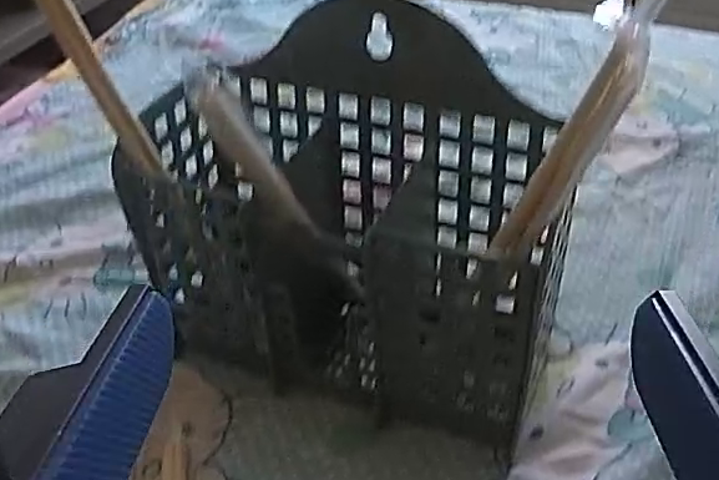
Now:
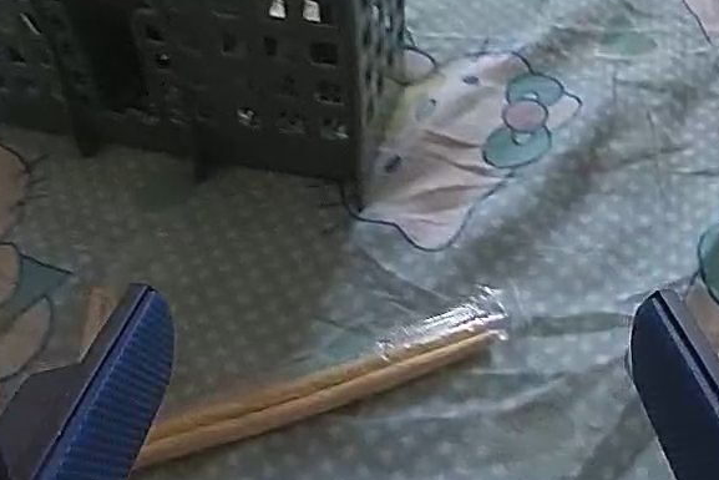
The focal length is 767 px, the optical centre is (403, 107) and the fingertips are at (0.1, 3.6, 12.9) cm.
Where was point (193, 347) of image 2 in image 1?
out of view
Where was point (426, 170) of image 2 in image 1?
[563, 440]
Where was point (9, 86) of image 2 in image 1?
[214, 329]
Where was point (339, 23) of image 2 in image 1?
[521, 346]
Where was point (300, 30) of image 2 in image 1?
[484, 338]
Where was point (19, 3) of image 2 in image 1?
[243, 277]
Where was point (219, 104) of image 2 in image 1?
[407, 382]
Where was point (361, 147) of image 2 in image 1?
[519, 426]
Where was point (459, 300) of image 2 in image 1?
out of view
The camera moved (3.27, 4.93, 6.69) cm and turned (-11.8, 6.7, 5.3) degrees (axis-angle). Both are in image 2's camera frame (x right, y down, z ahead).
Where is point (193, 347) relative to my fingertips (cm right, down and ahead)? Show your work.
In image 1: out of view, so can't triangulate
Depth ~ 20.3 cm
Right of the camera ~ -5.9 cm
Down from the camera ~ 6.8 cm
Offset = (right, down, depth) - fingertips = (-5.9, 6.8, 20.3) - (0.1, 3.6, 12.9) = (-6.0, 3.2, 7.4) cm
Is that point where the fingertips would close? no
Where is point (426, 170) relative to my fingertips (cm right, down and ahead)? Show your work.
In image 1: (563, 440)
Lens distortion: too large to triangulate
Depth ~ 25.2 cm
Right of the camera = (x - centre x) * depth / focal length = (426 - 403) * 25.2 / 767 = 0.8 cm
Down from the camera = (y - centre y) * depth / focal length = (170 - 107) * 25.2 / 767 = 2.1 cm
Offset = (right, down, depth) - fingertips = (0.8, 2.1, 25.2) - (0.1, 3.6, 12.9) = (0.7, -1.5, 12.3) cm
Is that point where the fingertips would close? no
